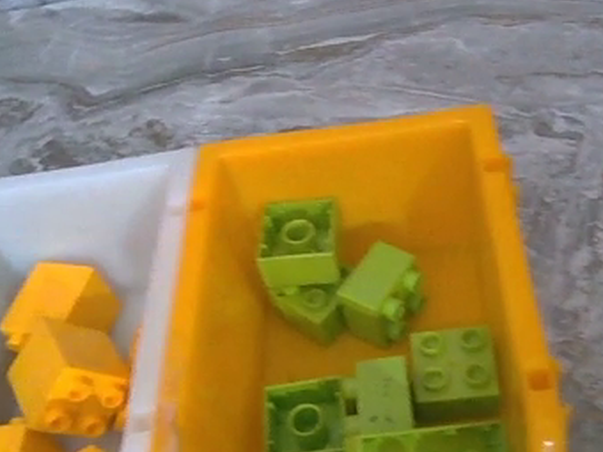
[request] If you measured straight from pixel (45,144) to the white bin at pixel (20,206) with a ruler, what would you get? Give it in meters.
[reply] approximately 0.159 meters
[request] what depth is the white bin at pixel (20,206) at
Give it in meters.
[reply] approximately 0.311 meters
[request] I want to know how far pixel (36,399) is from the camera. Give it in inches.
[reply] approximately 11.0 inches
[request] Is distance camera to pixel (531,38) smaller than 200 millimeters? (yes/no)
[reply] no
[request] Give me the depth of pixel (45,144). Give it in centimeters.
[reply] approximately 45.9 centimeters
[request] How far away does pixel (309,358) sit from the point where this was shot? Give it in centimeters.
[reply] approximately 30.0 centimeters
